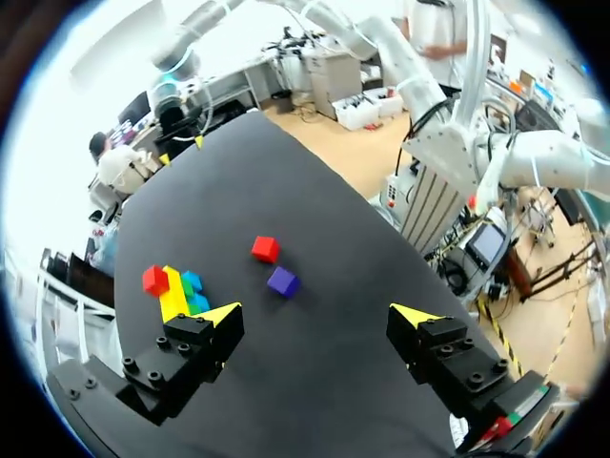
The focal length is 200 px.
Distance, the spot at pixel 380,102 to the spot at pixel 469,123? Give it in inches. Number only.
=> 68.6
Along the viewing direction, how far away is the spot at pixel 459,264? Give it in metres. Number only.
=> 0.734
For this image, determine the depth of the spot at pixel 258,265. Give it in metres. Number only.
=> 0.318
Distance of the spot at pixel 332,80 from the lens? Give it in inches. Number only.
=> 58.4
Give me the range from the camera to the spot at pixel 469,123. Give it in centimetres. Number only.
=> 29.8
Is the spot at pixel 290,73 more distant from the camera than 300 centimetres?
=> no
